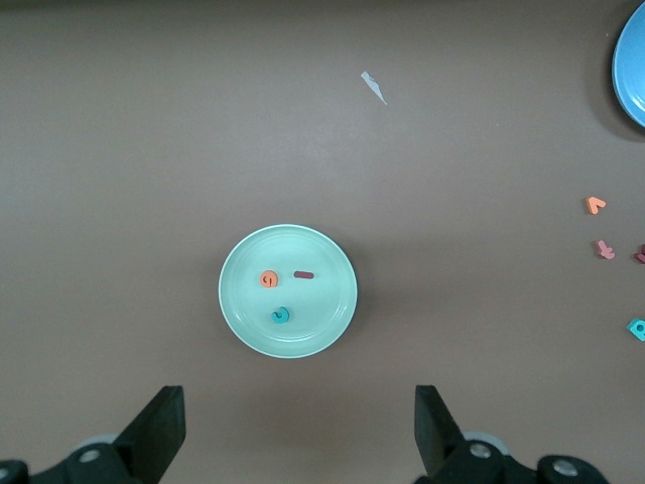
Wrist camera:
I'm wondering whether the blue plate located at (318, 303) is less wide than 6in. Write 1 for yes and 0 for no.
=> 0
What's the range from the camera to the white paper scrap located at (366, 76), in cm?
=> 53.9cm
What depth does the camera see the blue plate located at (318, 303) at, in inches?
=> 22.8in
